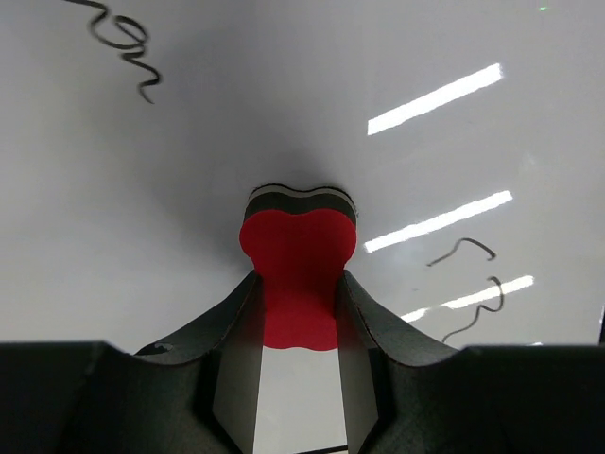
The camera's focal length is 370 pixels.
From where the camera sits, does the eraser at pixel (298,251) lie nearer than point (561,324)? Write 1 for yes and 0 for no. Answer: 1
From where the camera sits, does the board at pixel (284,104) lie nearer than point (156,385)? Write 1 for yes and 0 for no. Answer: 0
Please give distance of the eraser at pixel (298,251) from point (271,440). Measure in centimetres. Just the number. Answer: 19.0
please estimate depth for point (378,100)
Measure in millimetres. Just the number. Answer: 111
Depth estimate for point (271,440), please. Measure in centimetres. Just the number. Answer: 25.3
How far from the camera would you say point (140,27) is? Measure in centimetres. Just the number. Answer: 10.1
